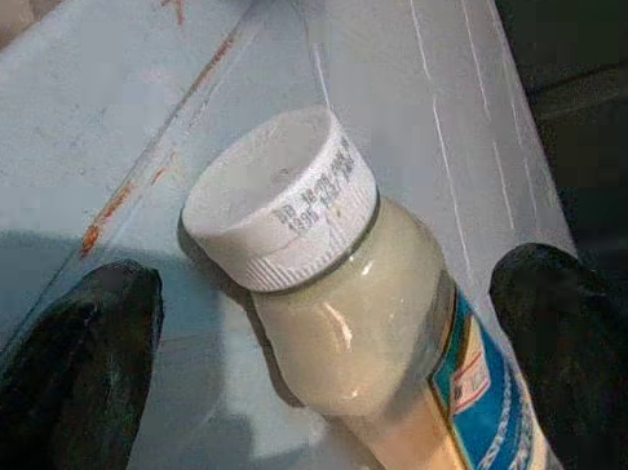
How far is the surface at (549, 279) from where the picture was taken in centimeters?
8.8

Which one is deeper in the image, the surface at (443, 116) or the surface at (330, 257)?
surface at (443, 116)

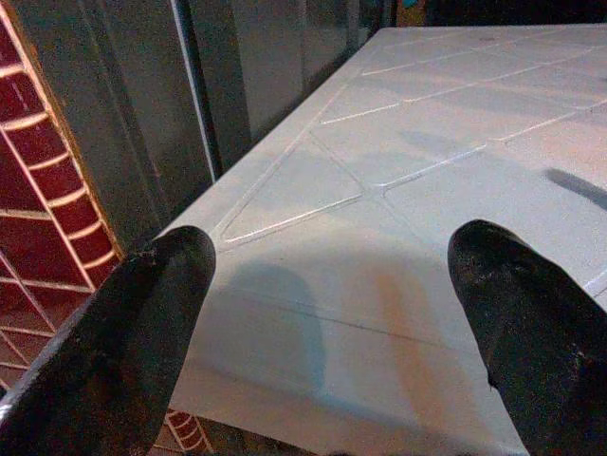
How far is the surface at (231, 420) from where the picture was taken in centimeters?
13.6

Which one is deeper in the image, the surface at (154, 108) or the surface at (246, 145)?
surface at (246, 145)

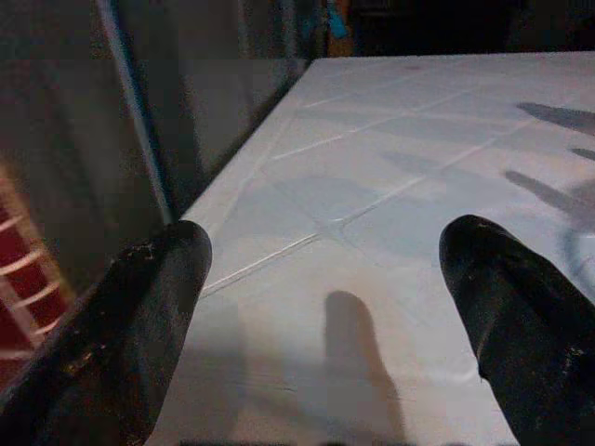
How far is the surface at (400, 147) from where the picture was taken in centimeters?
33.0

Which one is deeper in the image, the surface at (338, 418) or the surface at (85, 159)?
surface at (85, 159)

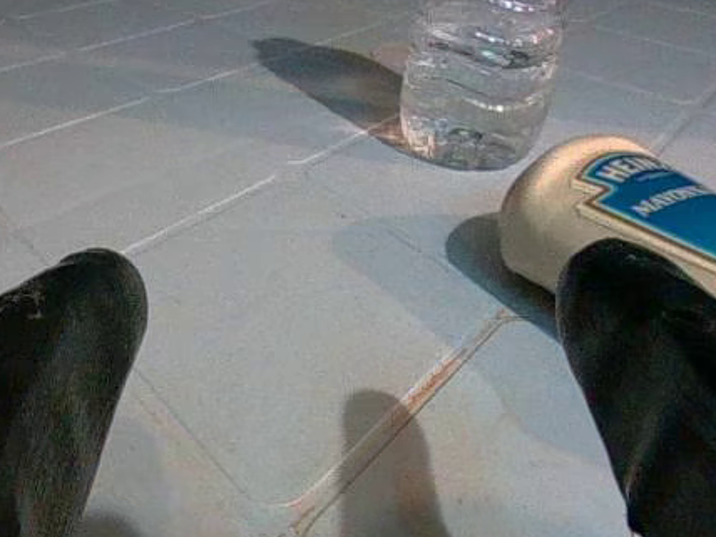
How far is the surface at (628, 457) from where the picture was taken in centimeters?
8.4

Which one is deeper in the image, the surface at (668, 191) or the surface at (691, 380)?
surface at (668, 191)

